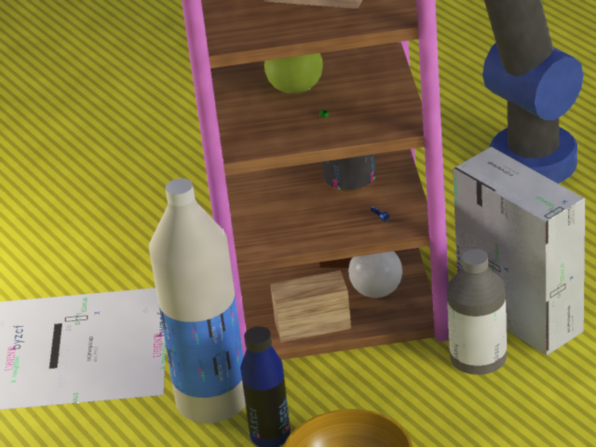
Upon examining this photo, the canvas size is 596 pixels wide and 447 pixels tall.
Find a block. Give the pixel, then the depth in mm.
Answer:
(311, 305), 2134 mm

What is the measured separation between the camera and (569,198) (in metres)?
2.03

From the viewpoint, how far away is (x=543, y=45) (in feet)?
7.49

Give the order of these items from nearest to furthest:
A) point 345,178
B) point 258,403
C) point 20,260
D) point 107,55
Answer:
1. point 258,403
2. point 345,178
3. point 20,260
4. point 107,55

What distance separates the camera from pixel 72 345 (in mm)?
2212

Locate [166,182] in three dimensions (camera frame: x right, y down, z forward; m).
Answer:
(-0.186, -0.057, 2.483)

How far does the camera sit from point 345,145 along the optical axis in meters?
1.99

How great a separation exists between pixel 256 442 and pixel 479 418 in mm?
259

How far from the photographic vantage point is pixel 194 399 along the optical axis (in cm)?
205.6

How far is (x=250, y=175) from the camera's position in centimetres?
220.3

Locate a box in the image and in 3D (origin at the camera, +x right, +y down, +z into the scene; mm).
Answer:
(525, 244), at (265, 24, 2049)

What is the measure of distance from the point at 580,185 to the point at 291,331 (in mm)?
494

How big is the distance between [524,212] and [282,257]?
286 millimetres

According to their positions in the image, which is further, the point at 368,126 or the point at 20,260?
the point at 20,260

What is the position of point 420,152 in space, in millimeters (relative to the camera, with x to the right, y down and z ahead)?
(173, -101, 2489)

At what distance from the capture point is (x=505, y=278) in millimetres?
2114

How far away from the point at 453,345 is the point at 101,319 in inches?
18.20

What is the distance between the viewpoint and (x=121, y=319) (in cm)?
224.4
